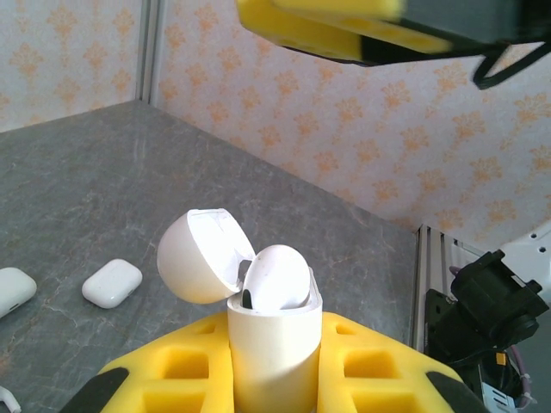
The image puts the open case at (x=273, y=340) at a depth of 66 mm.
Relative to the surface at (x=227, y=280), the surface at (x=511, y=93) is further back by 498 mm.
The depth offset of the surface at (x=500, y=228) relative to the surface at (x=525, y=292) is 317 mm.
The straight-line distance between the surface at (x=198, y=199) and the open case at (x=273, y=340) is 514 mm.
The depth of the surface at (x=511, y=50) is 505 mm.
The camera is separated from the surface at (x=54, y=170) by 513 mm.
